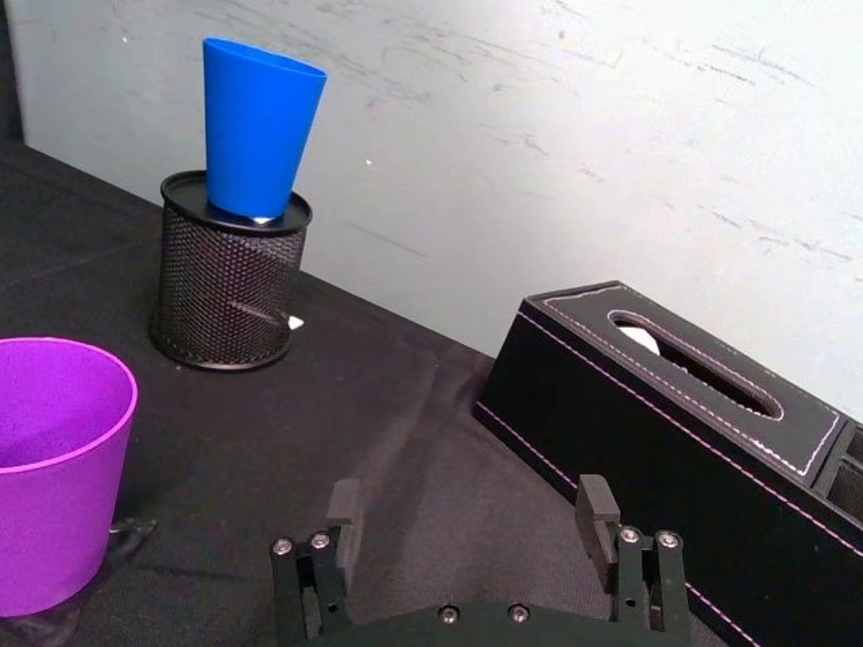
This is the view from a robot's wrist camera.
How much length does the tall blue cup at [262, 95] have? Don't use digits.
Nine centimetres.
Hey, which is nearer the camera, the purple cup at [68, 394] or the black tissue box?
The purple cup.
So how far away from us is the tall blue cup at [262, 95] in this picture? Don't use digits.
Twenty-six centimetres.
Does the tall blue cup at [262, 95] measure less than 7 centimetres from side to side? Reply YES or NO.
YES.
